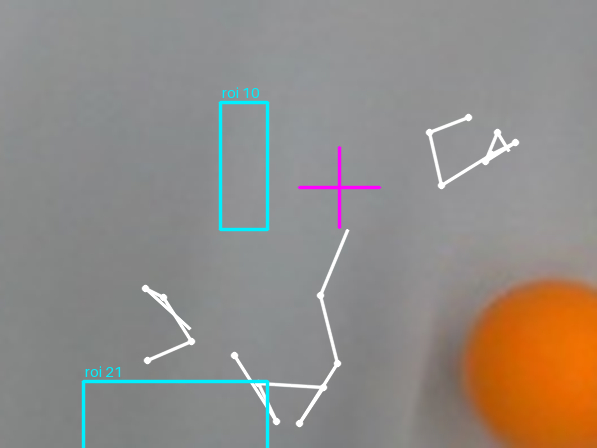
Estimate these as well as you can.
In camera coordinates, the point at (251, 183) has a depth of 10.8 inches.
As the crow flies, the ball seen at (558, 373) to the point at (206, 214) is 4.3 inches.
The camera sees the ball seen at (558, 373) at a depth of 8.3 inches.
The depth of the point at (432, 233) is 10.3 inches.
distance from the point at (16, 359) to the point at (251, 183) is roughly 3.2 inches
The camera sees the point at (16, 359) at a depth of 10.7 inches.
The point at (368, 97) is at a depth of 10.9 inches.
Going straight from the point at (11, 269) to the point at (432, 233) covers 4.7 inches.
